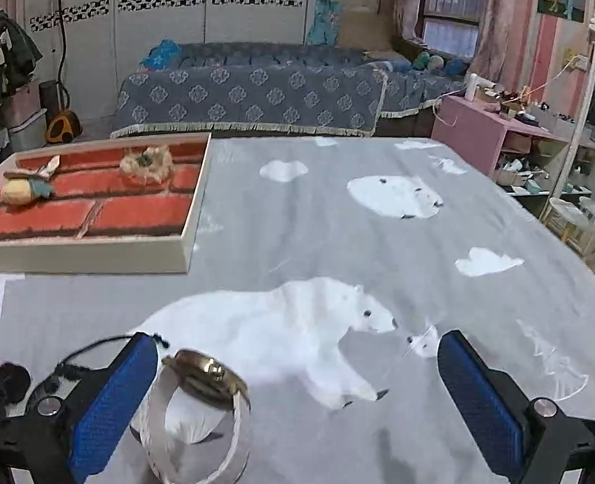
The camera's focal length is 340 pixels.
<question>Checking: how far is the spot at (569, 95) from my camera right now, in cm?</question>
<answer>About 149.0 cm</answer>
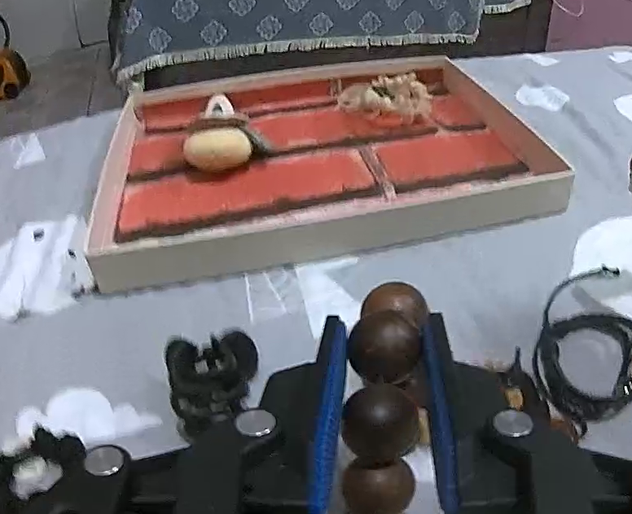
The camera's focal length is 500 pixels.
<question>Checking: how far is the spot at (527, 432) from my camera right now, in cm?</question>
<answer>About 7.2 cm</answer>
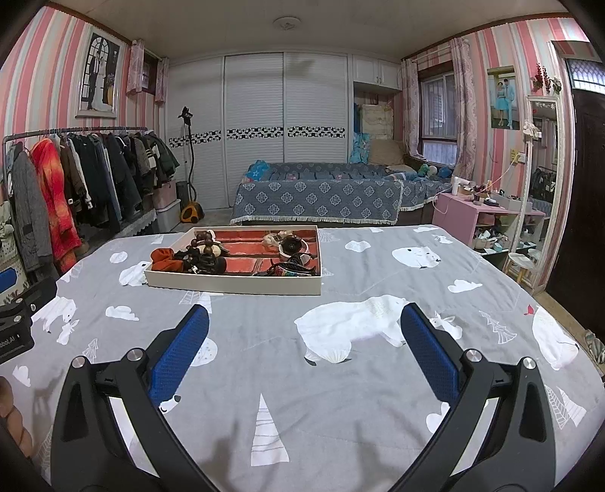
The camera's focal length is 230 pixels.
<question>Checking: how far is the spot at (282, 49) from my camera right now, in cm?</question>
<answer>About 272.3 cm</answer>
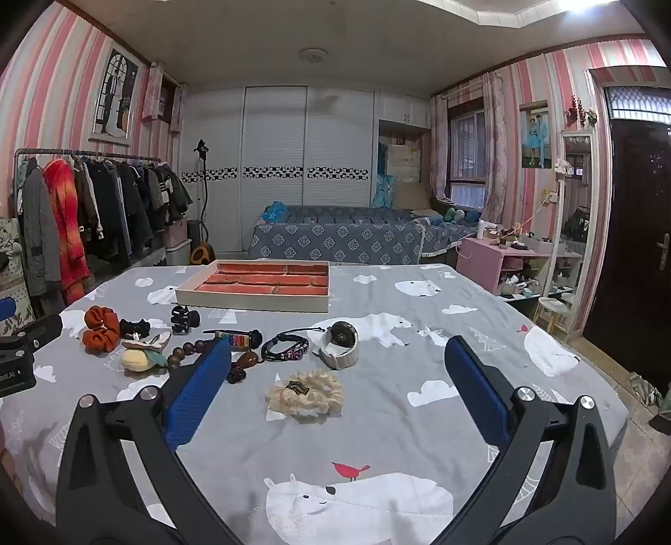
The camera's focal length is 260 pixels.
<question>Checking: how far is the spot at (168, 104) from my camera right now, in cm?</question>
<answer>About 261.1 cm</answer>
